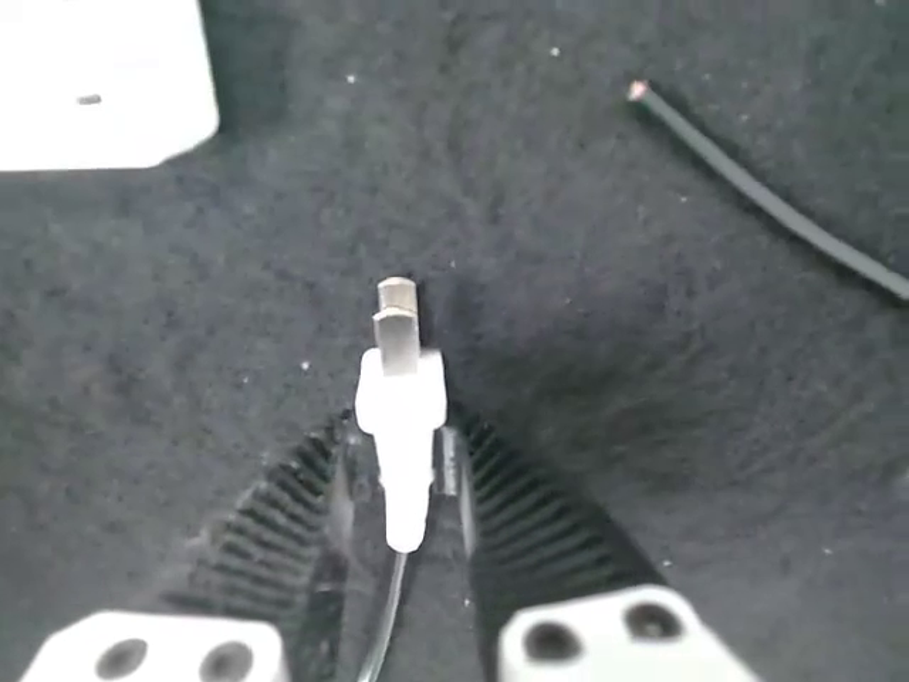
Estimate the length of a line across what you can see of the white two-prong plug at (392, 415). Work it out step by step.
Actual span ≈ 1.6 cm
Edges: (355, 415), (445, 415)
Span in pixels = 445 - 355 = 90 px
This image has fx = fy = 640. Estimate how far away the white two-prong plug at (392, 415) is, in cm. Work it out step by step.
Distance = focal length · actual span / span in pixels = 640 · 1.6 / 90 = 11.4 cm
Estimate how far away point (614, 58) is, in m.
0.094
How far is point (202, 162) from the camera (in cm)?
10.4
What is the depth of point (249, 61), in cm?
9.7
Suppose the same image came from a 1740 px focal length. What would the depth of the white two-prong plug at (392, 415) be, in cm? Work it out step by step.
Distance = focal length · actual span / span in pixels = 1740 · 1.6 / 90 = 30.9 cm
